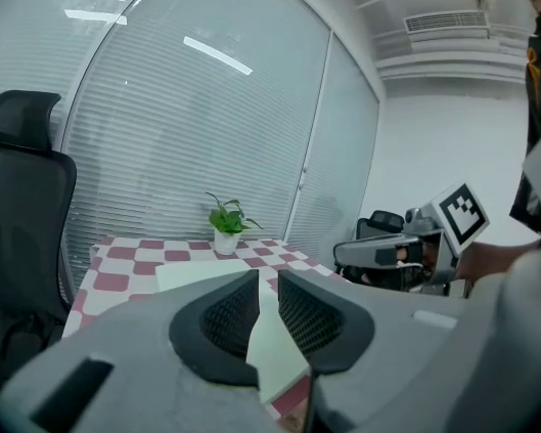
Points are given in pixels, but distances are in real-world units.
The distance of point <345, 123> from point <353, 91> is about 370 mm.
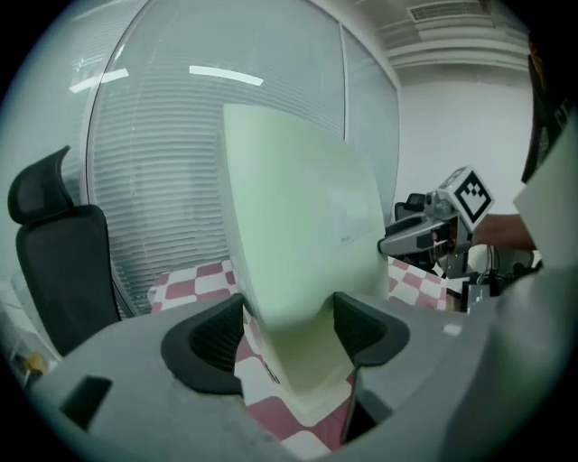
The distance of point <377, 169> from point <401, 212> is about 526 mm.
